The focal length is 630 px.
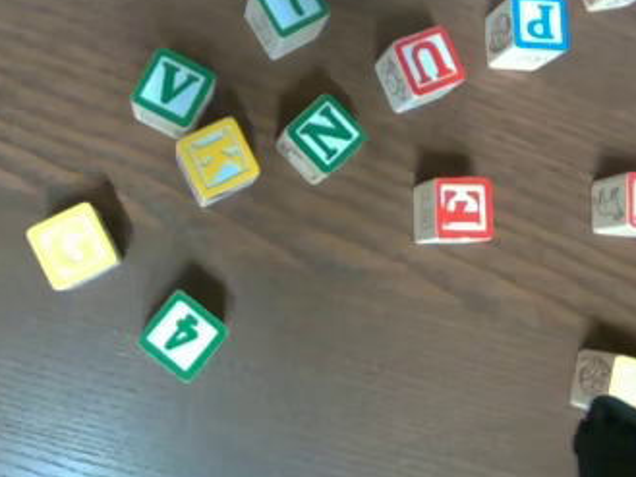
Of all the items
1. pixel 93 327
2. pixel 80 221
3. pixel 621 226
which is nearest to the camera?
pixel 80 221

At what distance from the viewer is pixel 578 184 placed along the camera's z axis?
1.175 ft

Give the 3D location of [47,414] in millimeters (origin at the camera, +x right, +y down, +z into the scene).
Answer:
(-127, 83, 289)

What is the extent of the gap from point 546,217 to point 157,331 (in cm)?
21.6

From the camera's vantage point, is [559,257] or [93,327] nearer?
[93,327]

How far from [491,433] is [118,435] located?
0.189 meters

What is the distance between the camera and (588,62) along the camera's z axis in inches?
14.40

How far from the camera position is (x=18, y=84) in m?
0.297

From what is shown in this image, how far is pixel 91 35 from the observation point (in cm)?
30.7

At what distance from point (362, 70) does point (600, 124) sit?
141 mm

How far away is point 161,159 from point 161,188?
0.58 inches

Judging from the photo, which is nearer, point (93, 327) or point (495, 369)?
point (93, 327)

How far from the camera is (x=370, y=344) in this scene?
32.6 cm

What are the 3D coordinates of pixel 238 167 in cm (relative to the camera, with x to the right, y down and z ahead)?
(-3.7, -3.3, 28.7)

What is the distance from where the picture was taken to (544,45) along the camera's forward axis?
12.83 inches

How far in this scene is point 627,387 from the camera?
0.321m

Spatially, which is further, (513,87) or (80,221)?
(513,87)

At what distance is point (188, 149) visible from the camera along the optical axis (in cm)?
28.3

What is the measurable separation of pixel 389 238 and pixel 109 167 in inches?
5.80

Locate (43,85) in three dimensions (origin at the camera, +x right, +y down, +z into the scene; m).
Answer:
(-0.137, -0.076, 0.300)

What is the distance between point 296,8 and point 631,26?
0.682 feet

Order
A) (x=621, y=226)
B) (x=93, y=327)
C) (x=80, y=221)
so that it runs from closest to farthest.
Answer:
(x=80, y=221) → (x=93, y=327) → (x=621, y=226)

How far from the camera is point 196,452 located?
0.303 metres
